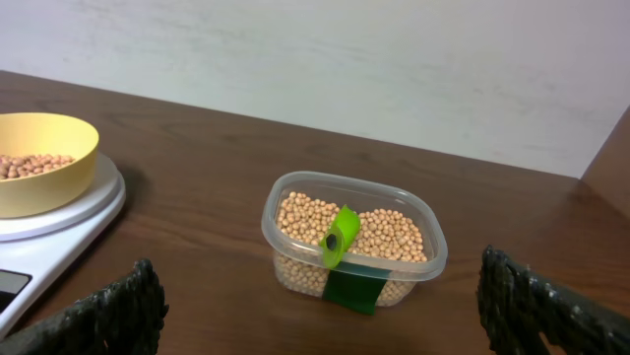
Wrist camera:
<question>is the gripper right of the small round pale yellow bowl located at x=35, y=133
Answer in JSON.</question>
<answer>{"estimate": true}</answer>
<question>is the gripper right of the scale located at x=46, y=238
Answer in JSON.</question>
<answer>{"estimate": true}</answer>
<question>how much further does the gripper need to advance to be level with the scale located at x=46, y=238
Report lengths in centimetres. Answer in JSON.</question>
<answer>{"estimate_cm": 14.5}</answer>
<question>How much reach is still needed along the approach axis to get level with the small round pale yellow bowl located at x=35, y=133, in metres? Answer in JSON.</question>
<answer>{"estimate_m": 0.222}</answer>
